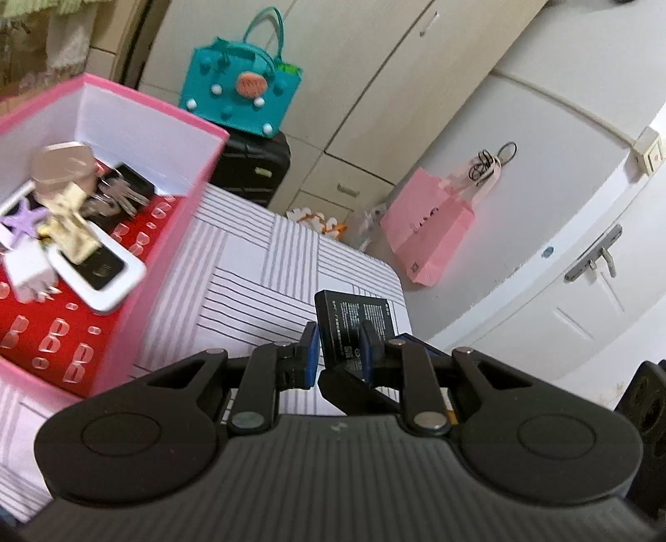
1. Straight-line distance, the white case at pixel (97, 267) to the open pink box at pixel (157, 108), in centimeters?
17.8 cm.
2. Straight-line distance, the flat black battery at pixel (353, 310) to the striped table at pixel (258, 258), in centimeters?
22.0 cm.
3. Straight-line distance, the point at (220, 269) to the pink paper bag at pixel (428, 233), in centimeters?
69.1 cm.
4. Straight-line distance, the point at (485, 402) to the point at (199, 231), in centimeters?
33.7 cm.
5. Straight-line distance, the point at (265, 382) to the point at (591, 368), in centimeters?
158.8 cm.
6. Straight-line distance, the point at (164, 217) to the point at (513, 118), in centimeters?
99.2 cm.
